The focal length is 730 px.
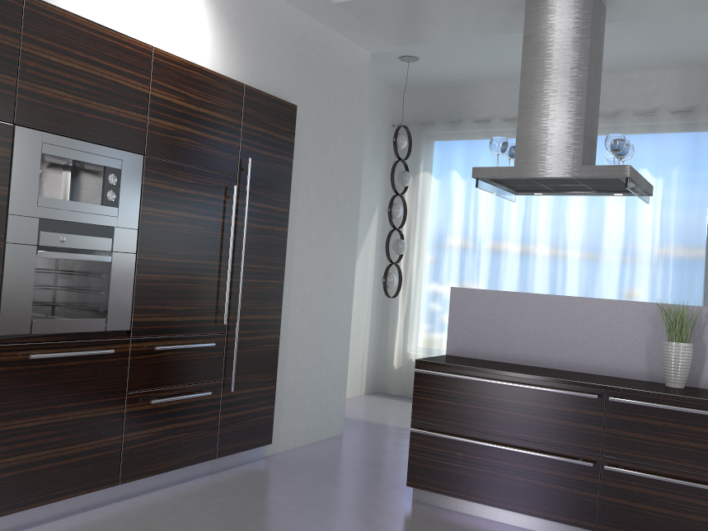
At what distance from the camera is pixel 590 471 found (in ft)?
12.7

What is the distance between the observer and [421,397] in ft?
14.4

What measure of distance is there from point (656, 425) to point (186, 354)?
8.54 feet

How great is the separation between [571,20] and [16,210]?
341 centimetres

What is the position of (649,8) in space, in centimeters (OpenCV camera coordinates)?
(192, -167, 481)

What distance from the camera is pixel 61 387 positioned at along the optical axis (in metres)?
3.56

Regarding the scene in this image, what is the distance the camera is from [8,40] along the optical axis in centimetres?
321

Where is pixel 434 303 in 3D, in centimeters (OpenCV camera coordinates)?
(89, 42, 807)

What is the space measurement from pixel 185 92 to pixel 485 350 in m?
2.42

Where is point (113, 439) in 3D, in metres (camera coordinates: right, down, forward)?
(-1.29, 0.93, 3.87)

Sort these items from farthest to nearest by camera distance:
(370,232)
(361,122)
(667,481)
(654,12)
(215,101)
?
(370,232), (361,122), (654,12), (215,101), (667,481)

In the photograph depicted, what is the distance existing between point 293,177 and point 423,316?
331 centimetres

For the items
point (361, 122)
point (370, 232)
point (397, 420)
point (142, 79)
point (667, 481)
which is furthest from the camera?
point (370, 232)

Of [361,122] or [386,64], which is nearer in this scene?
[361,122]

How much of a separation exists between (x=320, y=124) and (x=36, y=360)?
114 inches

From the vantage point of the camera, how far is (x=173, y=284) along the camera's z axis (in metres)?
4.20

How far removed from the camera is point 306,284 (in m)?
5.51

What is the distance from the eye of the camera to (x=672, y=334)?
13.2ft

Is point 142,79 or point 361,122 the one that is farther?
point 361,122

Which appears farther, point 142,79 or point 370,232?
point 370,232

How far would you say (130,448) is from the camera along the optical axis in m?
3.98

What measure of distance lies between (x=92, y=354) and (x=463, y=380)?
2058 millimetres

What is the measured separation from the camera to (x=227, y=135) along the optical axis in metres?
4.53
